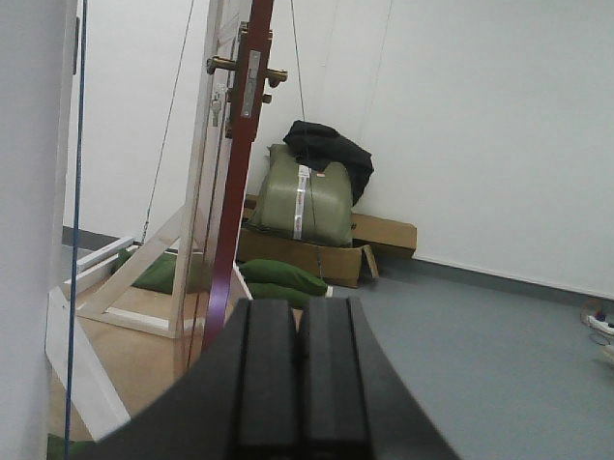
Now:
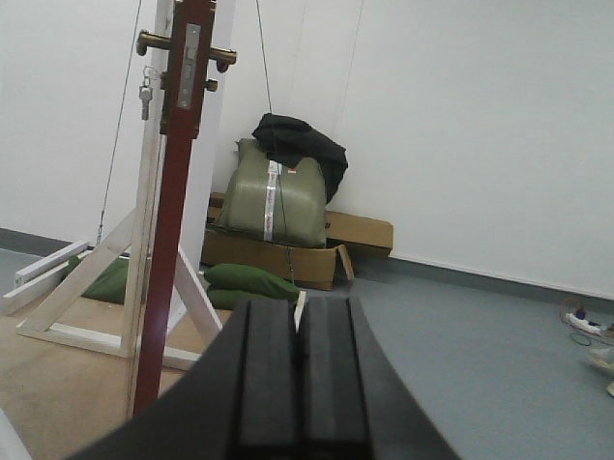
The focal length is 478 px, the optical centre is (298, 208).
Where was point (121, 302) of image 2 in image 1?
[167, 291]
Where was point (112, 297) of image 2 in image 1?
[158, 286]
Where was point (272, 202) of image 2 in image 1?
[301, 203]
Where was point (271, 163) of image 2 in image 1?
[301, 167]
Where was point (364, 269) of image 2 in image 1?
[387, 268]
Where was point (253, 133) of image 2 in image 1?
[284, 139]
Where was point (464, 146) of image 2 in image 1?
[487, 154]
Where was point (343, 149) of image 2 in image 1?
[369, 154]
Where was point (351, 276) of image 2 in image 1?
[376, 275]
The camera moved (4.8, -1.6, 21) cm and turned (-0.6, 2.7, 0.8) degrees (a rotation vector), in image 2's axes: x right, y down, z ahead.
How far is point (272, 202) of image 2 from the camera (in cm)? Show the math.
In image 1: (301, 203)
Lens distortion: small
Without the rotation = (301, 203) rotated by (0.6, -2.7, -0.8) degrees = (278, 198)
Shift in x = 278 - 272 = 6 px, too small to triangulate
Depth by eye ~ 265.5 cm
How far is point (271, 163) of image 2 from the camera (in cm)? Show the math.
In image 1: (301, 167)
Lens distortion: small
Without the rotation = (301, 167) rotated by (0.6, -2.7, -0.8) degrees = (278, 162)
Shift in x = 278 - 271 = 7 px, too small to triangulate
Depth by eye ~ 281.4 cm
